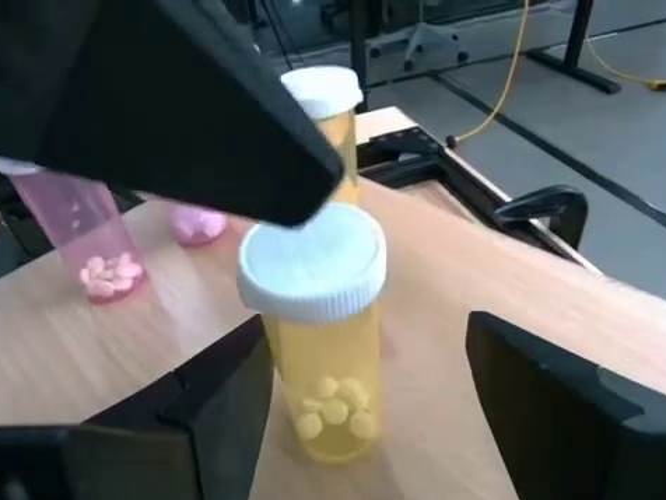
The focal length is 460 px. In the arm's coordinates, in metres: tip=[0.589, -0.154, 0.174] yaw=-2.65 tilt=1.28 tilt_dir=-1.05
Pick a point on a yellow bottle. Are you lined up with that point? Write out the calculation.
Yellow bottle: pixel (314, 343)
Going straight down, the gripper lands at: (381, 391)
Offset right in the picture ~ -0.013 m
Offset up in the picture ~ -0.018 m (as if seen from straight overhead; perspective puts the point's pixel above the landing spot)
Picture right, in the arm's axes = (cos(yaw), sin(yaw)) = (cos(-2.65), sin(-2.65)) = (-0.882, -0.472)
Picture up, in the arm's axes = (-sin(yaw), cos(yaw)) = (0.472, -0.882)
Move = offset right * picture right + offset up * picture up = -0.013 * (-0.882, -0.472) + (-0.018) * (0.472, -0.882) = (0.003, 0.022) m
Target = tip + move = (0.589, -0.154) + (0.003, 0.022) = (0.592, -0.132) m
Distance to move = sqrt(0.003**2 + 0.022**2) = 0.022 m
Lined up (within 0.02 m)? 0.022 >= 0.02, so no
